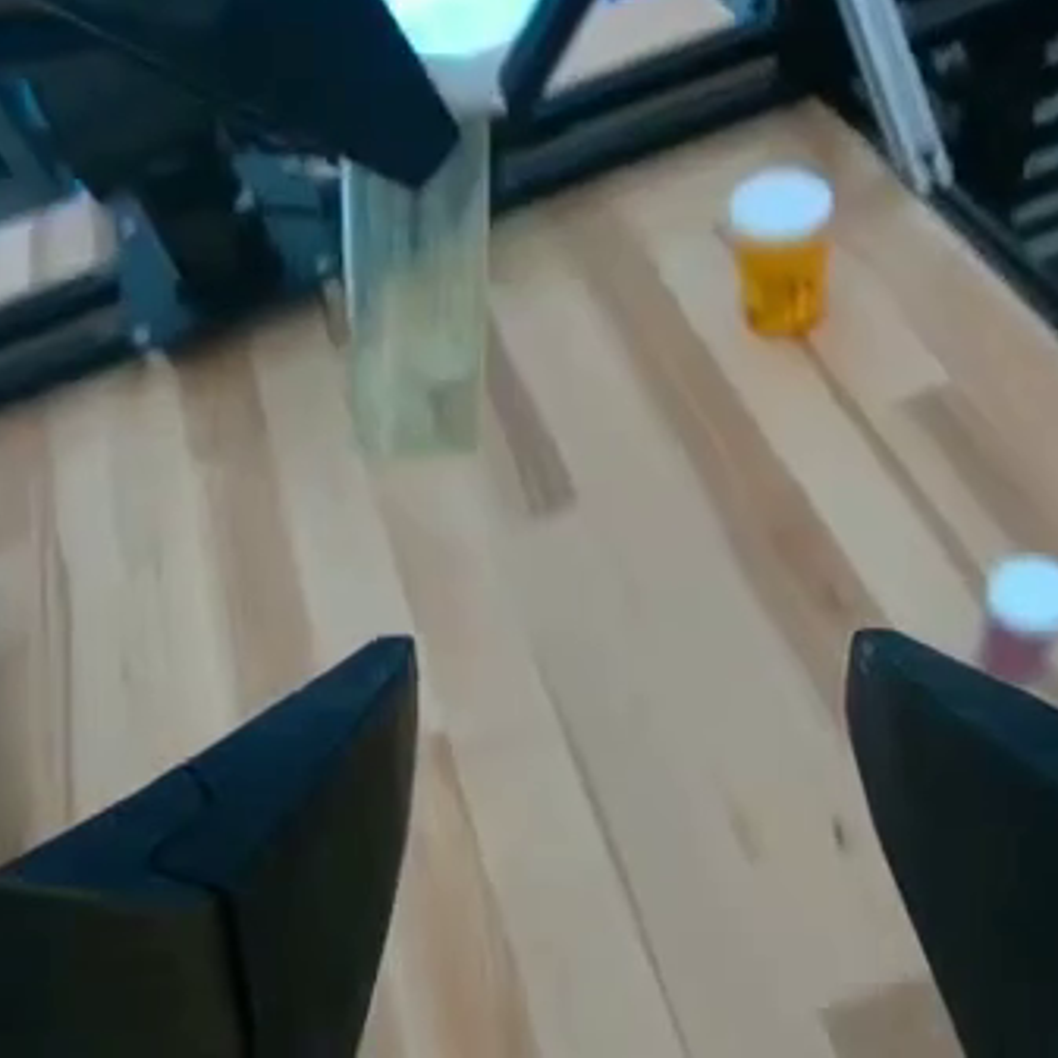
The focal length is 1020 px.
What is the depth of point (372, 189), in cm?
15.8
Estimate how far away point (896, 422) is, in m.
0.451
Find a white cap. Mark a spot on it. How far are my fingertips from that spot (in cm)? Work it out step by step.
Where the fingertips would meet: pixel (632, 680), depth ≈ 11.0 cm
White cap: pixel (783, 199), depth ≈ 45.6 cm
Forward = object depth - fingertip depth = 45.6 - 11.0 = 34.6 cm
Right of the fingertips ≈ 10.0 cm
Down from the fingertips ≈ -15.5 cm
Straight-line distance = √(forward² + right² + down²) = √(34.6² + 10.0² + (-15.5)²) = 39.2 cm
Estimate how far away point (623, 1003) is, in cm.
33.3
